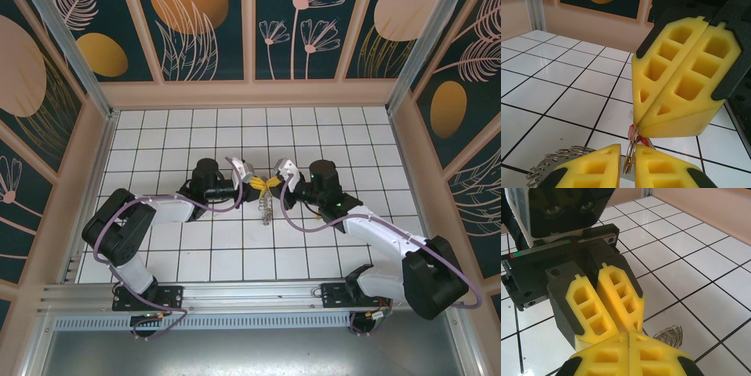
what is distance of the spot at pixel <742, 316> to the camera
The depth at the spot at pixel <742, 316> is 0.289 m.
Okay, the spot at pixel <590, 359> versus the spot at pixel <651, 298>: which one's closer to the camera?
The nearer to the camera, of the spot at pixel <590, 359> and the spot at pixel <651, 298>, is the spot at pixel <590, 359>.
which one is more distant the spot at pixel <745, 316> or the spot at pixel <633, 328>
Out of the spot at pixel <745, 316> and the spot at pixel <633, 328>, the one further from the camera is the spot at pixel <745, 316>.
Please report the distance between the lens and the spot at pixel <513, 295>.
Measured from the camera, the spot at pixel <513, 295> is 0.113 m away.
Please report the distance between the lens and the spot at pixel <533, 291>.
The spot at pixel <533, 291> is at a depth of 0.116 m.
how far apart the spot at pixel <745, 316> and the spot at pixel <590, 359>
A straight line from the spot at pixel <745, 316> to the spot at pixel <590, 359> would be 0.332 m long.
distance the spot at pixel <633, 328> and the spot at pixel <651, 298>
The spot at pixel <633, 328> and the spot at pixel <651, 298> sit about 0.220 m from each other.
